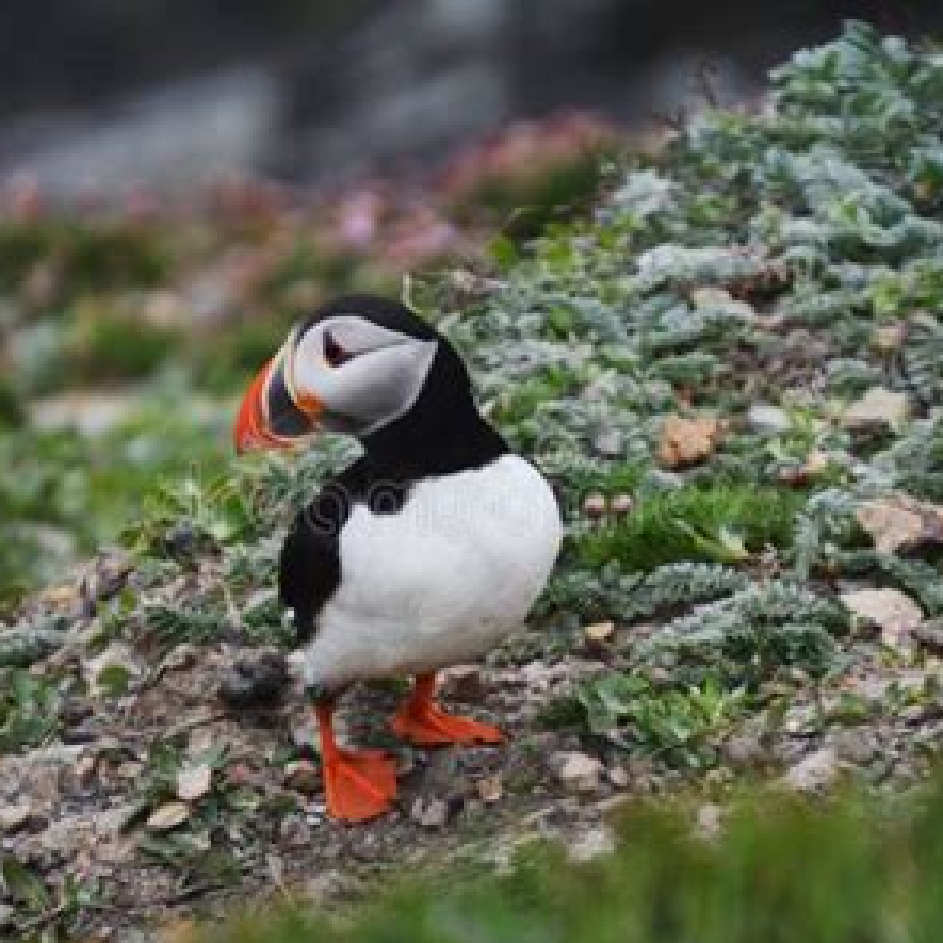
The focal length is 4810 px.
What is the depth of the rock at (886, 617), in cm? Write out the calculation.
Edges: (844, 590), (904, 639)
True size ≈ 22.1 cm
Size in pixels = √((904 - 844)² + (639 - 590)²) = 77 px
Distance from the camera = focal length · true size / size in pixels = 4810 · 22.1 / 77 = 1380.5 cm
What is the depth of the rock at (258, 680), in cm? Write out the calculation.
Edges: (219, 682), (291, 682)
True size ≈ 20.6 cm
Size in pixels = 291 - 219 = 72 px
Distance from the camera = focal length · true size / size in pixels = 4810 · 20.6 / 72 = 1376.2 cm
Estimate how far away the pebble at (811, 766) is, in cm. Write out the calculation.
Edges: (787, 786), (836, 753)
True size ≈ 14.7 cm
Size in pixels = √((836 - 787)² + (786 - 753)²) = 59 px
Distance from the camera = focal length · true size / size in pixels = 4810 · 14.7 / 59 = 1198.4 cm
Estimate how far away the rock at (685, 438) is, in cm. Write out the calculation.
Edges: (657, 439), (720, 439)
True size ≈ 20.5 cm
Size in pixels = 720 - 657 = 63 px
Distance from the camera = focal length · true size / size in pixels = 4810 · 20.5 / 63 = 1565.2 cm
